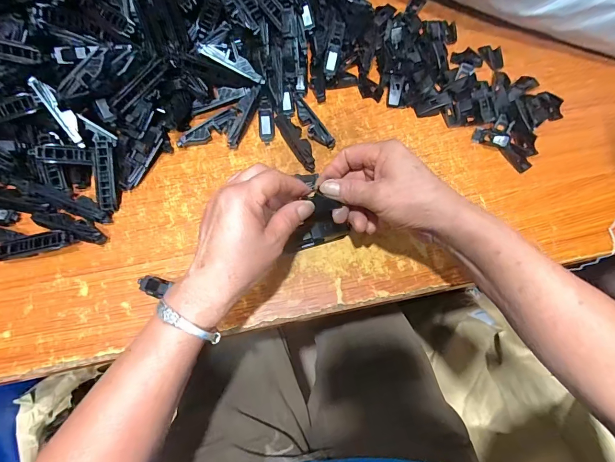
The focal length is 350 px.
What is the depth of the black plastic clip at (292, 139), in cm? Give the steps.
Endpoints: (278, 114), (314, 170)
Actual span ≈ 7.9 cm
Span in pixels = √((314 − 278)² + (170 − 114)²) = 67 px
Distance = focal length × actual span ÷ span in pixels = 350 × 7.9 ÷ 67 = 41.3 cm
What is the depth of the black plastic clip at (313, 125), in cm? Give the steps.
Endpoints: (295, 100), (332, 148)
Actual span ≈ 7.3 cm
Span in pixels = √((332 − 295)² + (148 − 100)²) = 61 px
Distance = focal length × actual span ÷ span in pixels = 350 × 7.3 ÷ 61 = 41.9 cm
